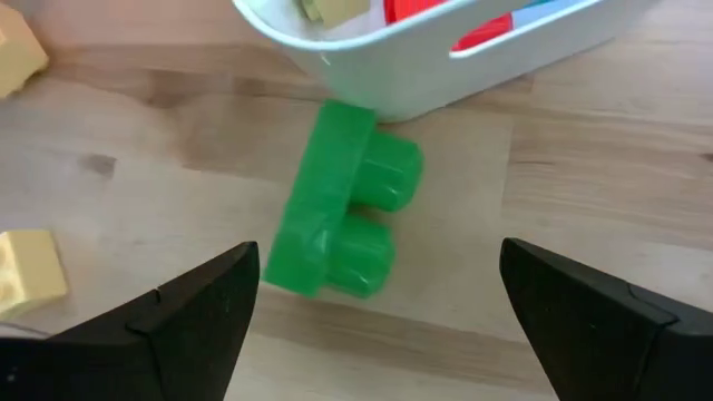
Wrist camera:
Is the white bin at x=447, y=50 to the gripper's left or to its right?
right
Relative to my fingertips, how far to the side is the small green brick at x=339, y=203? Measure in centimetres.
left 1.6 cm
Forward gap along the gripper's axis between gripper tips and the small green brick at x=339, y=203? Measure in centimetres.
1.7 cm
